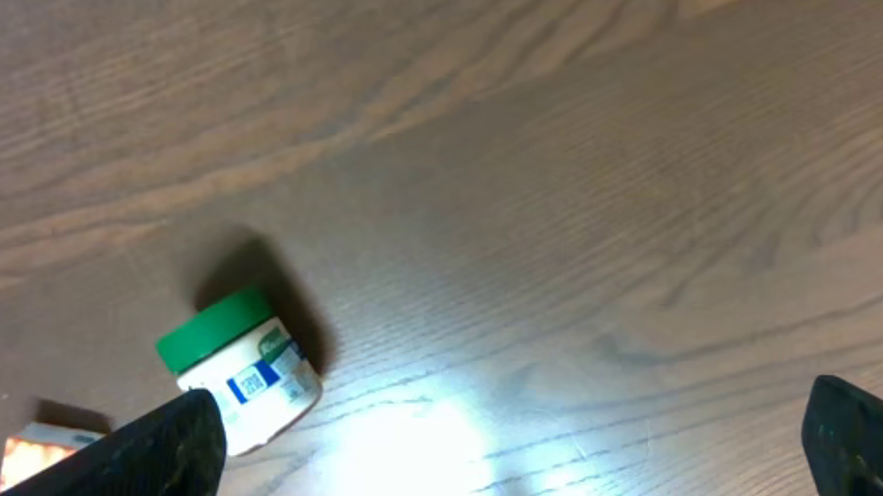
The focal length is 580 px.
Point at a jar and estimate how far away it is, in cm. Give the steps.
Location: (232, 356)
Edge pixels: (201, 312), (282, 429)
Apparent size = √((282 - 201)² + (429 - 312)²) = 142 px
Real size ≈ 8.1 cm
Distance from the camera = focal length × real size / apparent size = 580 × 8.1 / 142 = 33.1 cm
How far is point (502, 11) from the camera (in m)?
0.38
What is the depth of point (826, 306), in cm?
40.5
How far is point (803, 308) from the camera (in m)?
0.40
